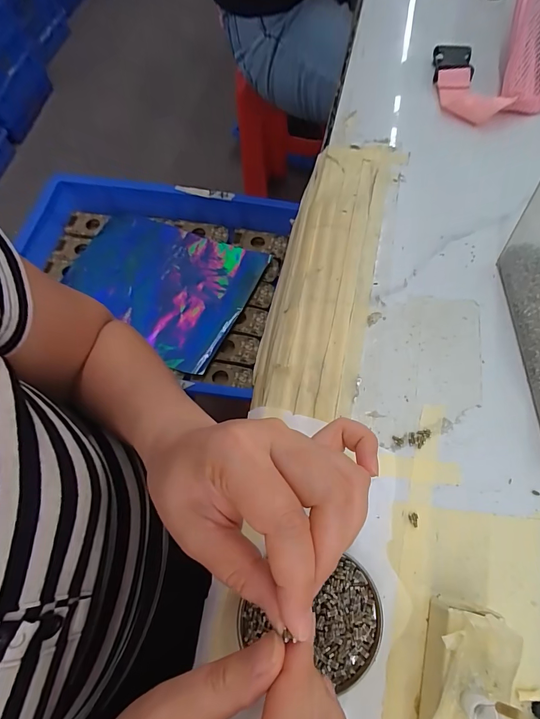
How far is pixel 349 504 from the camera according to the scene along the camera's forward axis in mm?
126

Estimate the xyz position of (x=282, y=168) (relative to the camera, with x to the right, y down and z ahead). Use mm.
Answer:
(86, -686, 1549)

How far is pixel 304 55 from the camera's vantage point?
0.815 m

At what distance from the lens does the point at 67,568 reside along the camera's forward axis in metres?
0.202

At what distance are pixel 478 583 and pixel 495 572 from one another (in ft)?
0.042

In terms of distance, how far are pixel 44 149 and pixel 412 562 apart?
2.078 metres

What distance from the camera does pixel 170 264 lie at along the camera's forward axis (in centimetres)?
72.1

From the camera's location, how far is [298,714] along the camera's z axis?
0.101 meters

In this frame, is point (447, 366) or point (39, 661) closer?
point (39, 661)

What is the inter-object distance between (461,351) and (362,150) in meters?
0.220

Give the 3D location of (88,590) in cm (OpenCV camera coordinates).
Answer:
(-10.8, 14.3, 21.1)

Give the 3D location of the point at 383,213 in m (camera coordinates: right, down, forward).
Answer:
(0.105, -0.119, 0.328)

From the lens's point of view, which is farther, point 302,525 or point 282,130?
point 282,130

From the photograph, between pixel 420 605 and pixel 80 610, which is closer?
pixel 420 605

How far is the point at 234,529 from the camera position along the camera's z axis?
15.1cm

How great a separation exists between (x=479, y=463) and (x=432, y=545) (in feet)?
0.211

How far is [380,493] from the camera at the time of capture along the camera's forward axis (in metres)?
0.205

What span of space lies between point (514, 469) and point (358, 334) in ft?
0.476

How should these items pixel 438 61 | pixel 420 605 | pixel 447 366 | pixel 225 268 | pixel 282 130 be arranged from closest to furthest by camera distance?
pixel 420 605, pixel 447 366, pixel 438 61, pixel 225 268, pixel 282 130

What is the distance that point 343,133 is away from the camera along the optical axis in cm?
38.4

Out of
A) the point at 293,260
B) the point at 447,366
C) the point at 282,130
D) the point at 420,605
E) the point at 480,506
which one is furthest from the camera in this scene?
the point at 282,130

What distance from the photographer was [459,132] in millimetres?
369

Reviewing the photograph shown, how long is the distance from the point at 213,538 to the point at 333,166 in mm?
336
